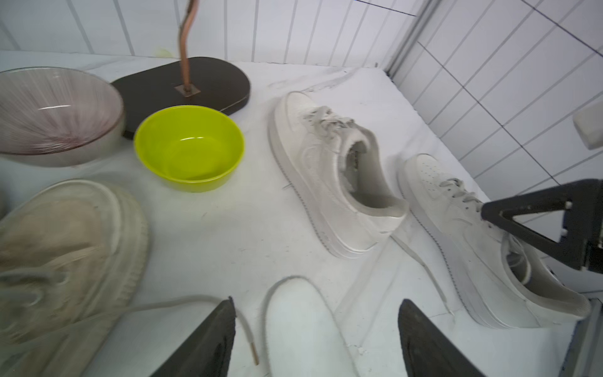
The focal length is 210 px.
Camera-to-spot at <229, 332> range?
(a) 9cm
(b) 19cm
a
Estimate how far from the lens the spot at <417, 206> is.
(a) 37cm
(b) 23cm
a
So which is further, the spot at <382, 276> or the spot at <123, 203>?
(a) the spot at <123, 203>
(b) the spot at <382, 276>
b
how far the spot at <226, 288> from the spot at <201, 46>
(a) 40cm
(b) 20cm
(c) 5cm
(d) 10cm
a
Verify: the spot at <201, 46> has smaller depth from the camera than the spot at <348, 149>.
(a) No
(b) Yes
a
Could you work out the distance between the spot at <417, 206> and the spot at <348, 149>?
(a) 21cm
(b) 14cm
a
